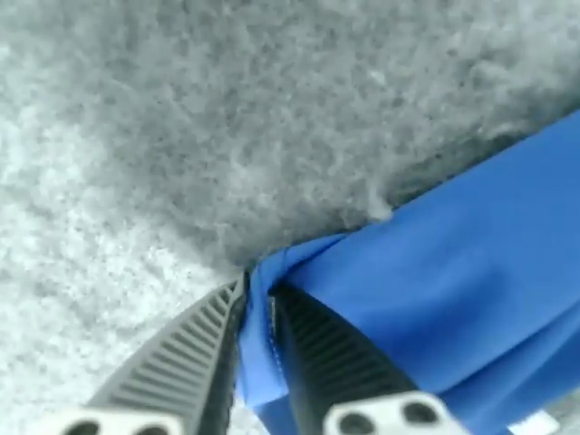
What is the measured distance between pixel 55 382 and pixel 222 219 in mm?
88

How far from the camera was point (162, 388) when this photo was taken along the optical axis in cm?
8.2

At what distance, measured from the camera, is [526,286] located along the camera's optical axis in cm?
12.3

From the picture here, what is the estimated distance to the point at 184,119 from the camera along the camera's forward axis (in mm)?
98

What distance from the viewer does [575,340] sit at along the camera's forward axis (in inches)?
5.25

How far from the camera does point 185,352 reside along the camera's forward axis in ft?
0.30

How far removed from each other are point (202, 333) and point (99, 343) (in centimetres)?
5.8

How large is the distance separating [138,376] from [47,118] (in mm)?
60

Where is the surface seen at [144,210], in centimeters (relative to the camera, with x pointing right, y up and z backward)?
(-3.7, 0.1, -11.1)

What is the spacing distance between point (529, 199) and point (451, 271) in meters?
0.03

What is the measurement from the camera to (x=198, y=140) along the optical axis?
0.336 feet

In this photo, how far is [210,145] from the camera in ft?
0.34

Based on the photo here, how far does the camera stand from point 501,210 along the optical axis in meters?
0.12

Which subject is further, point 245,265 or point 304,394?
point 245,265

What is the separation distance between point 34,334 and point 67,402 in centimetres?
3.9

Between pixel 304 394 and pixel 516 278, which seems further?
pixel 516 278

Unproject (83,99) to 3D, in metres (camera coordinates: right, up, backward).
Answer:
(-0.043, 0.025, -0.091)

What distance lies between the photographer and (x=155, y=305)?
5.14 inches

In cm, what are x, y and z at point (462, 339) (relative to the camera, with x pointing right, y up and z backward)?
(5.6, -3.8, -12.8)

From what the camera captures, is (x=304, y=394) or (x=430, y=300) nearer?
(x=304, y=394)

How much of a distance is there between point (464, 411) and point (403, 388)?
0.235 feet
